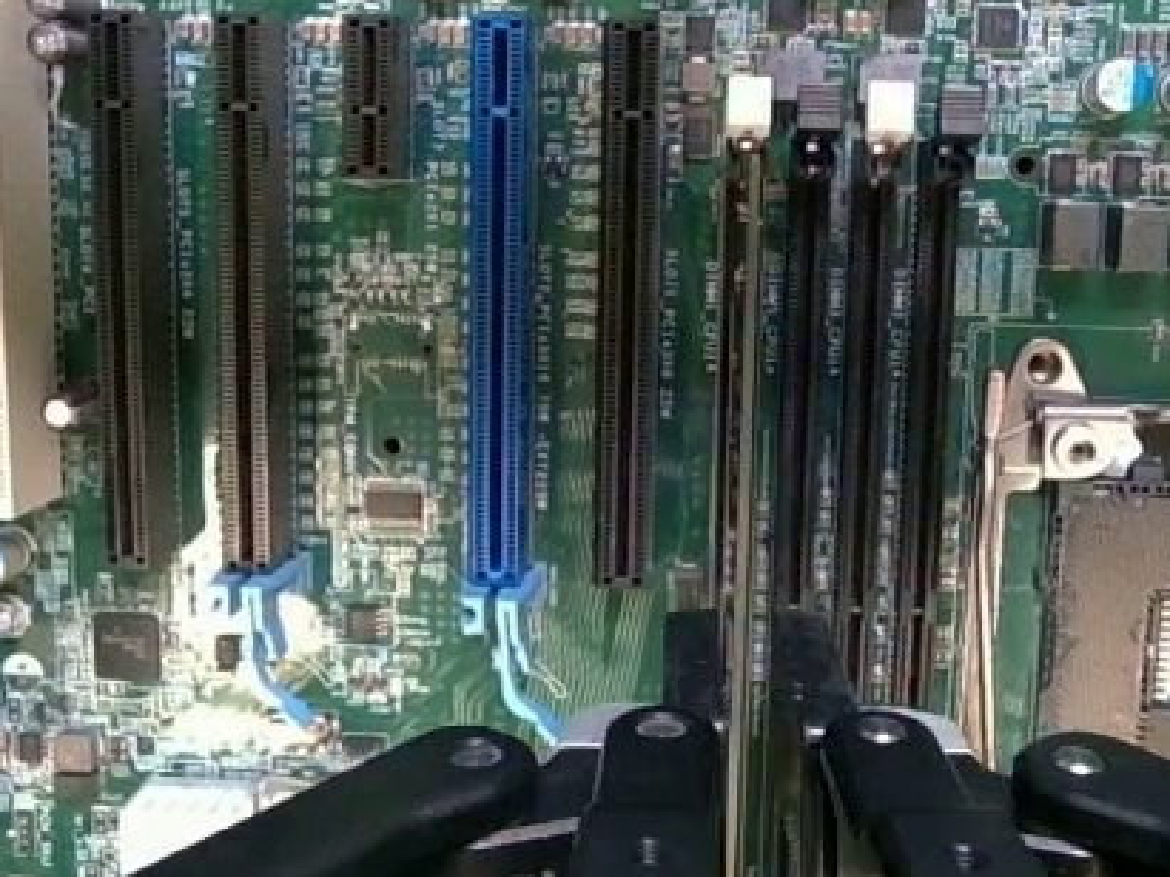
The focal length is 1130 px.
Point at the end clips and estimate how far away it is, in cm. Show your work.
Position in the image: (747, 103)
Edges: (748, 72), (748, 149)
Size in the image = 149 - 72 = 77 px
Actual size ≈ 1.1 cm
Depth = focal length * actual size / size in the image = 1130 * 1.1 / 77 = 16.1 cm
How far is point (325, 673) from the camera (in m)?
0.193
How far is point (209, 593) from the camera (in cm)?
17.6
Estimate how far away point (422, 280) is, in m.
0.184
